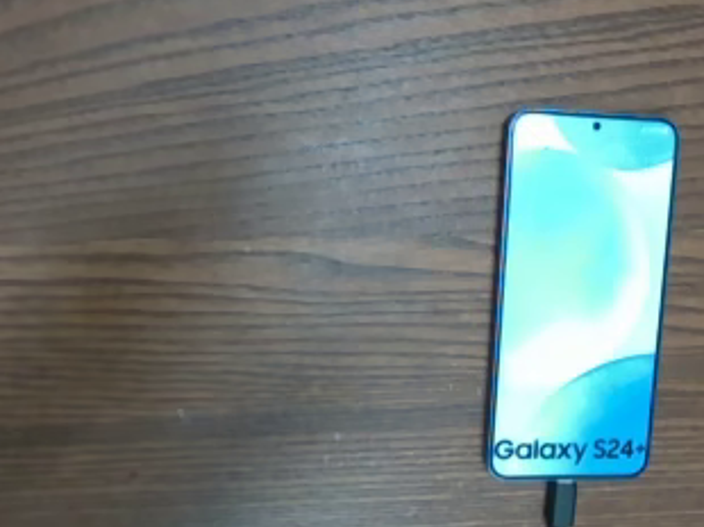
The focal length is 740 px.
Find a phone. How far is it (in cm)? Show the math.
Position in the image: (589, 160)
Endpoints: (565, 478), (595, 114)
Size in pixels = sqrt((595 - 565)^2 + (478 - 114)^2) = 365 px
Real size: about 15.7 cm
Distance from the camera = focal length * real size / size in pixels = 740 * 15.7 / 365 = 31.8 cm
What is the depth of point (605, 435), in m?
0.327
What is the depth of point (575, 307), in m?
0.317
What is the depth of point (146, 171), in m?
0.290
